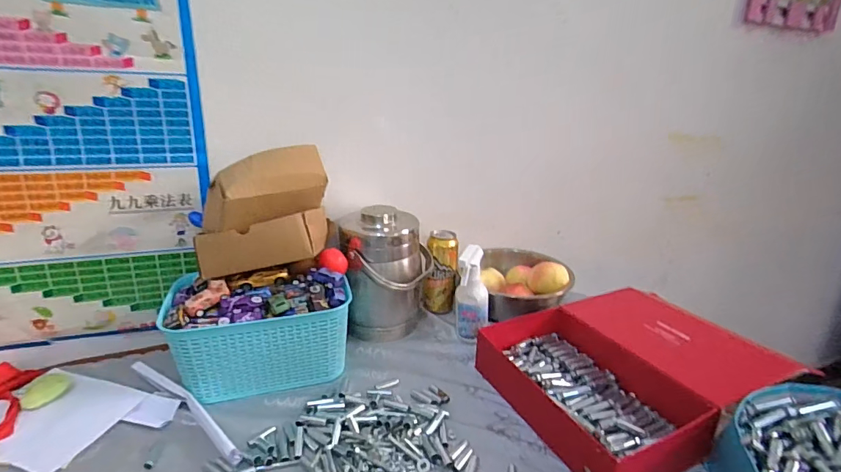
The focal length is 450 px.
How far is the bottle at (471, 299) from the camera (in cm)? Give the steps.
Edge pixels: (472, 244), (471, 342)
True size ≈ 17.7 cm
Size in pixels = √((472 - 471)² + (342 - 244)²) = 98 px
Depth = focal length · true size / size in pixels = 450 · 17.7 / 98 = 81.3 cm
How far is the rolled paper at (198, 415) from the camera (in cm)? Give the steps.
Edge pixels: (140, 361), (240, 458)
True size ≈ 20.3 cm
Size in pixels = √((240 - 140)² + (458 - 361)²) = 139 px
Depth = focal length · true size / size in pixels = 450 · 20.3 / 139 = 65.7 cm
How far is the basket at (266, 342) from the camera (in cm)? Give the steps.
Edge pixels: (156, 326), (348, 326)
True size ≈ 31.9 cm
Size in pixels = 348 - 156 = 192 px
Depth = focal length · true size / size in pixels = 450 · 31.9 / 192 = 74.8 cm
